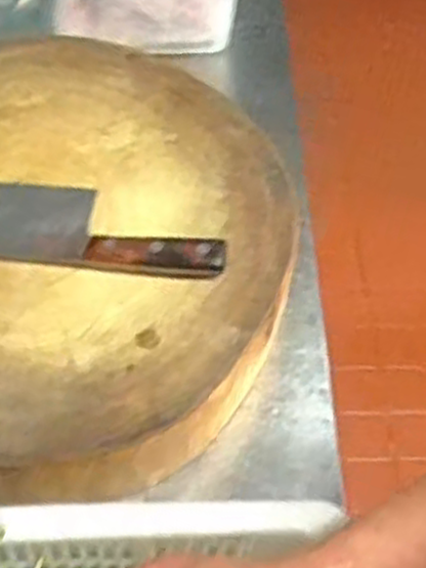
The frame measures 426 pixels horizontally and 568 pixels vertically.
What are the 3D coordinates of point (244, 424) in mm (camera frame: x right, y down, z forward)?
(27, 122, 701)

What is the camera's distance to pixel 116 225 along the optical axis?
2.282ft

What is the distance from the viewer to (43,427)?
590 millimetres

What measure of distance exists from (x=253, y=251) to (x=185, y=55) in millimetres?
402

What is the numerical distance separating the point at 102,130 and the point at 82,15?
9.98 inches

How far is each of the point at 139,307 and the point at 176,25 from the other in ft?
1.452

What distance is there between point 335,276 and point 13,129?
3.558 ft

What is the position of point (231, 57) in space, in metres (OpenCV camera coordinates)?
(0.023, -0.276, 0.992)

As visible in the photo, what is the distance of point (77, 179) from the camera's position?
2.404 feet

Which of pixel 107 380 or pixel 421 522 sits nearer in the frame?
pixel 421 522

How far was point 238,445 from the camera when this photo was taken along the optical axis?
694 millimetres

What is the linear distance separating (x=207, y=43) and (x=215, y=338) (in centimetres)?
47.5

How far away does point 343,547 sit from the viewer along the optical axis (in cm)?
39.9

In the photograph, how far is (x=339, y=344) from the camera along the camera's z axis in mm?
1676

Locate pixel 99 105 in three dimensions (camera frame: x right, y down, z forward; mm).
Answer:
(-110, -172, 781)

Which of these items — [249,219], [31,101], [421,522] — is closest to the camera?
[421,522]

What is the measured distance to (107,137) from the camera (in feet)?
2.498

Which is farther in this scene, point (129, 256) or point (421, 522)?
point (129, 256)

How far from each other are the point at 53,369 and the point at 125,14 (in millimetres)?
495

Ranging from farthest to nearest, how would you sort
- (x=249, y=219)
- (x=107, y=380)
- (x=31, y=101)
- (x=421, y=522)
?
(x=31, y=101), (x=249, y=219), (x=107, y=380), (x=421, y=522)

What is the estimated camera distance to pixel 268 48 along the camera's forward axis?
101.1 cm

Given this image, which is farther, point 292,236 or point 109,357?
point 292,236

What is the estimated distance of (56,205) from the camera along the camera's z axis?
69.8cm
